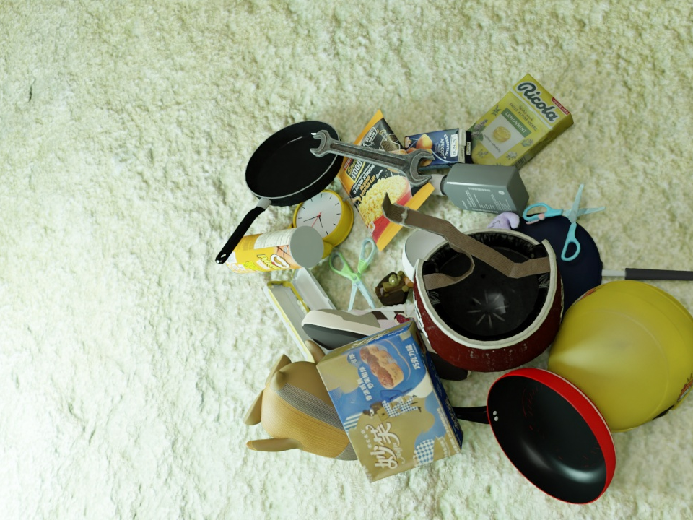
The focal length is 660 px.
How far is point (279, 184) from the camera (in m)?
1.24
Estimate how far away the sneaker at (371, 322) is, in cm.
110.1
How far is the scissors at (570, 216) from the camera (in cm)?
107.4
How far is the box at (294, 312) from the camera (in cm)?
120.0
